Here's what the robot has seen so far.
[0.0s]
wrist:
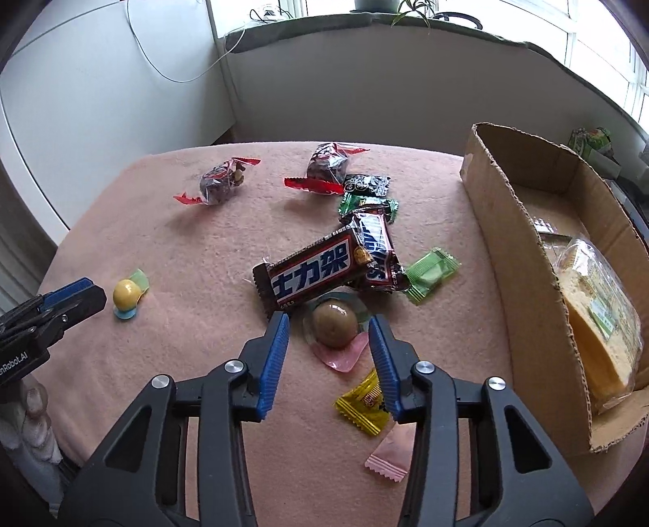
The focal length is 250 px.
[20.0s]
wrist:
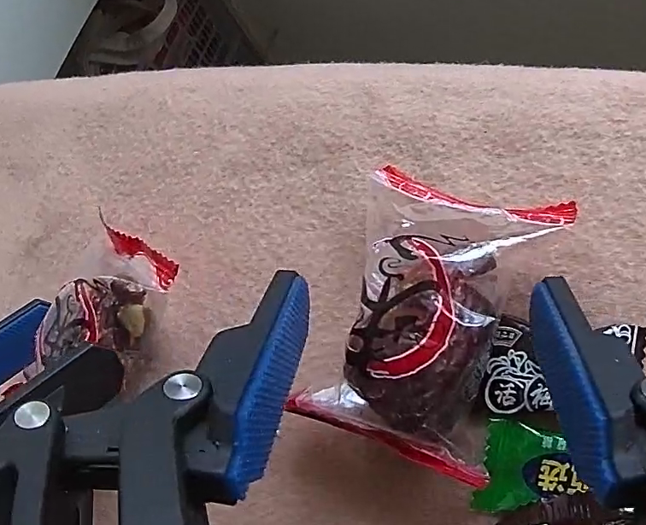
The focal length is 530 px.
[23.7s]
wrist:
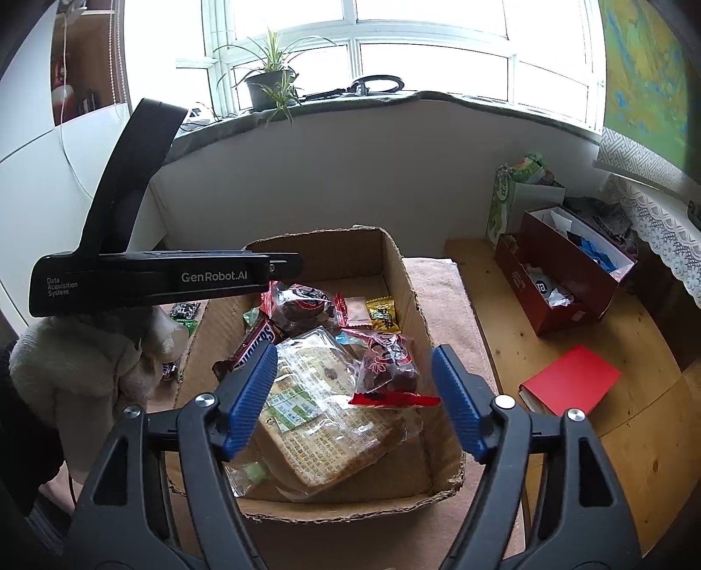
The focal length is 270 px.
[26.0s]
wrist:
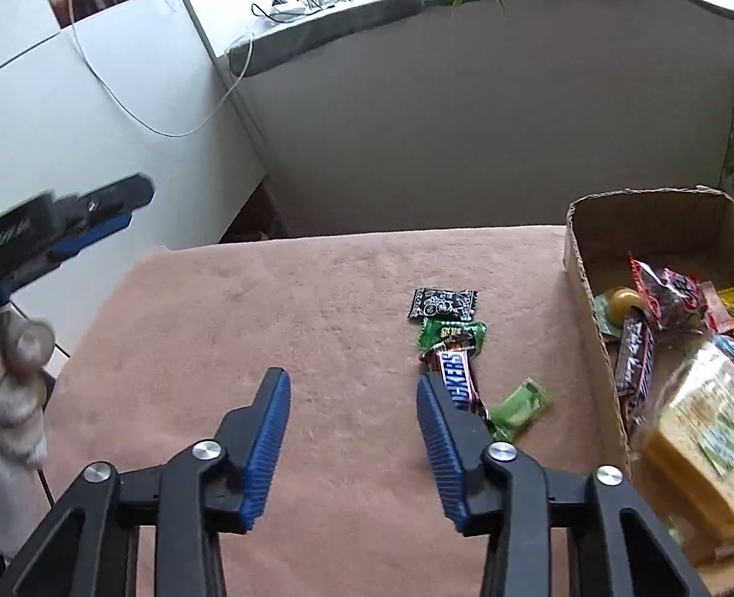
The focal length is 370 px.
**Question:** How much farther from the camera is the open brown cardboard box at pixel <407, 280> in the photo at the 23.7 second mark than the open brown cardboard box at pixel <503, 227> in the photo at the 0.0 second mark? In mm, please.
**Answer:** 88

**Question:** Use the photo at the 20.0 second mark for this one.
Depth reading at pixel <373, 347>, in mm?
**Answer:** 111

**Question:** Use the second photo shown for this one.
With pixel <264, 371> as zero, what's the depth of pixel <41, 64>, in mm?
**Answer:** 379

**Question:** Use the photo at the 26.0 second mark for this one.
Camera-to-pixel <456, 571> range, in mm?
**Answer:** 162

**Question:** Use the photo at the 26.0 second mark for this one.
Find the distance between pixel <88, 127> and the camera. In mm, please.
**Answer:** 405

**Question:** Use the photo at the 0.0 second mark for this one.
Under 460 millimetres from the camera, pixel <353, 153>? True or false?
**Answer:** True.

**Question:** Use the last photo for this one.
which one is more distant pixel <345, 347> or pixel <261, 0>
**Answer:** pixel <261, 0>

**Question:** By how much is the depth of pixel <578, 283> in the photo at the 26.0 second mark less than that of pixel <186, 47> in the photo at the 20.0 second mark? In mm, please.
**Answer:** 489

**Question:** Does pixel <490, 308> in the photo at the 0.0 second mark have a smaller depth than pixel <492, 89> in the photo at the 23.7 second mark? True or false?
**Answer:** True.

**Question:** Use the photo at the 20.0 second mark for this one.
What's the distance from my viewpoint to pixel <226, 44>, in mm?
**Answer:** 791

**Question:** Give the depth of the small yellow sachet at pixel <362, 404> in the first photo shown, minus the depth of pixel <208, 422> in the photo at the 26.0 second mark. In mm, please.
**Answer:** -167

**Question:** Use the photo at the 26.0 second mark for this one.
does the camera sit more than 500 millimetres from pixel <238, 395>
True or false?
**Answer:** False.

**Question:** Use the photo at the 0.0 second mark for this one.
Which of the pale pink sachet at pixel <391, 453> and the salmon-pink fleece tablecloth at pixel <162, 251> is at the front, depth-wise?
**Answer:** pale pink sachet

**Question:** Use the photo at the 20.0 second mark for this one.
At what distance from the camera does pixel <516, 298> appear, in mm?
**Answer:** 134

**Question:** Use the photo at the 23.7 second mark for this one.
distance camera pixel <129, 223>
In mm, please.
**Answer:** 86

